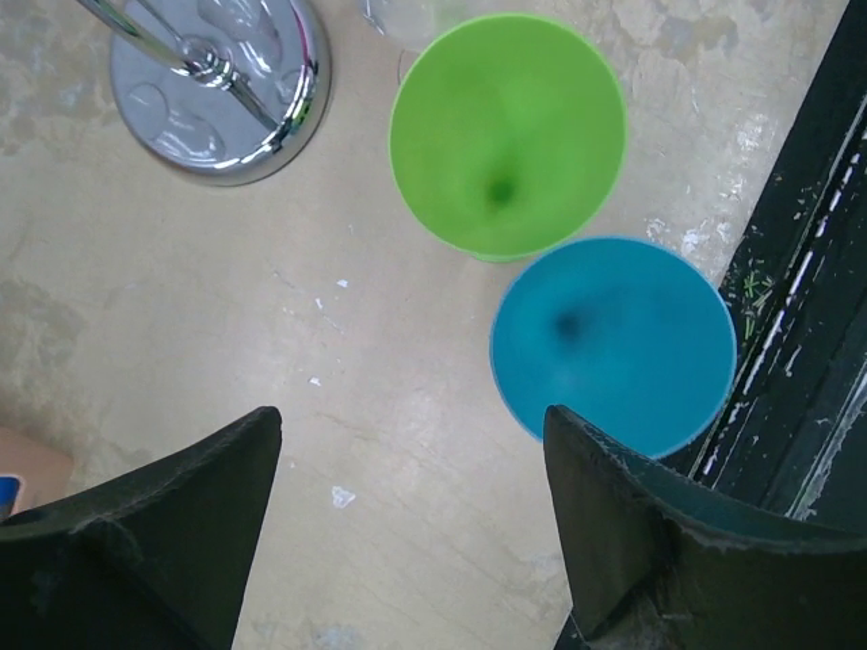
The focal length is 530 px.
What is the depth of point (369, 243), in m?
0.356
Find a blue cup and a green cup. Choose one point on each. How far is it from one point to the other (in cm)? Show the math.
Blue cup: at (612, 331), depth ≈ 27.5 cm
Green cup: at (507, 145), depth ≈ 26.1 cm
Gap across the image ≈ 10.8 cm
Depth gap = 27.5 - 26.1 = 1.4 cm
Straight-line distance = √(gap across the image² + depth gap²) = √(10.8² + 1.4²) = 10.9 cm
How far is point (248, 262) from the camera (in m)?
0.366
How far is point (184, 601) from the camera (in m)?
0.092
